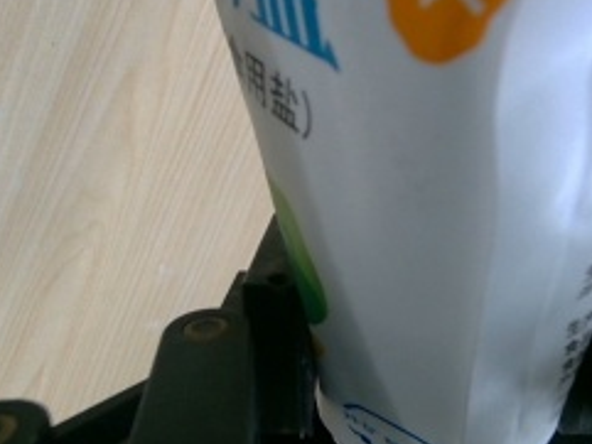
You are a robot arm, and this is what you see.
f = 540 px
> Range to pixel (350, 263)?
0.065 m.
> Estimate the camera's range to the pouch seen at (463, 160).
0.050 m.
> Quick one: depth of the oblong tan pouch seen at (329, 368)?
Not found.
